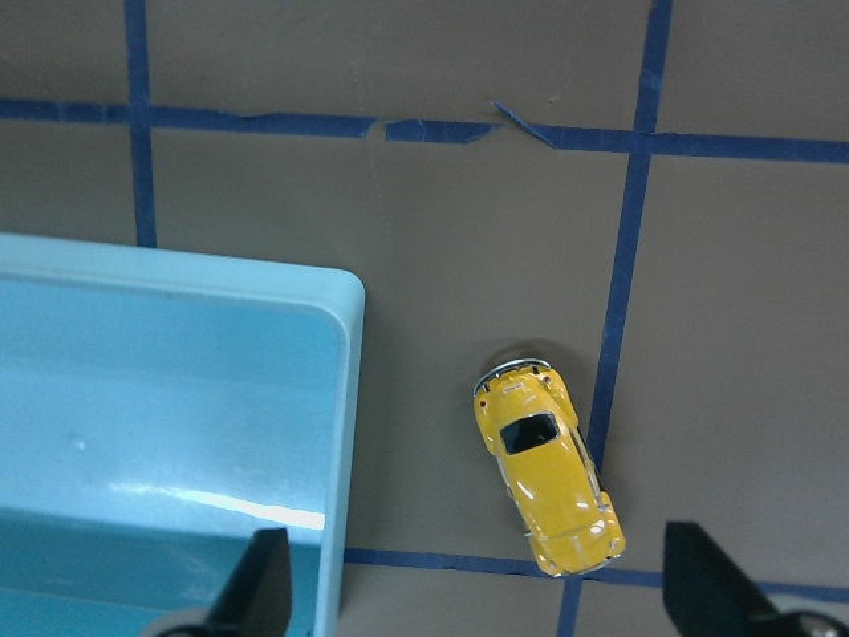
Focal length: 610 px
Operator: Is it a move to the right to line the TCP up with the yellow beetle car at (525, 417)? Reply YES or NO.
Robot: YES
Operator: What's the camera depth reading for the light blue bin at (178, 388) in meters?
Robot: 0.328 m
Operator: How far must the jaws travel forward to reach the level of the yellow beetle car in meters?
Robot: 0.132 m
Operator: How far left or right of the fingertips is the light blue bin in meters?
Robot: 0.146 m left
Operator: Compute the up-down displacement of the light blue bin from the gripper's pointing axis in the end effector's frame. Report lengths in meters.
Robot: 0.006 m up
